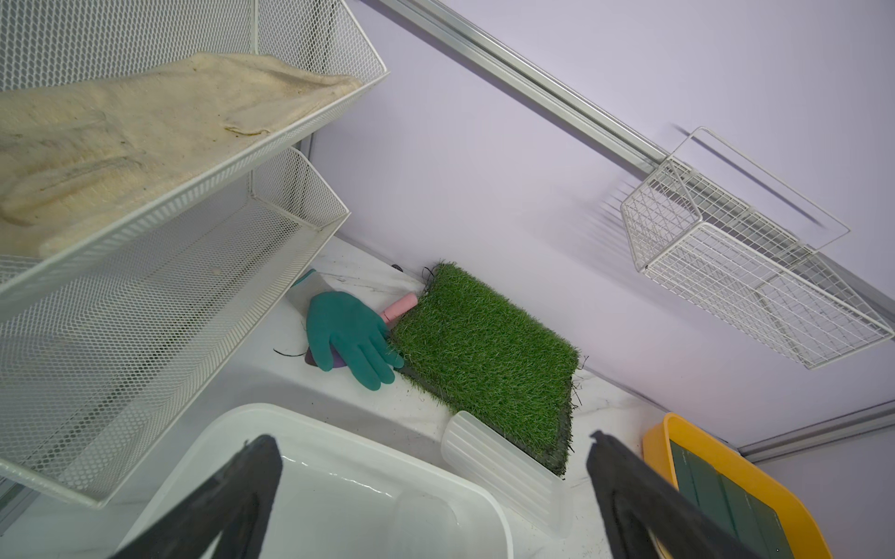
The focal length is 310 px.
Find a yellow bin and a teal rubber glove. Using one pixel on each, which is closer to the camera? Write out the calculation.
Yellow bin: pixel (676, 429), depth ~ 61.9 cm
Teal rubber glove: pixel (346, 324), depth ~ 49.0 cm
Depths: 49.0 < 61.9
Answer: teal rubber glove
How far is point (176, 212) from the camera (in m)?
0.153
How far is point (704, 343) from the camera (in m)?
0.620
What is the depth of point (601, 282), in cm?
59.3
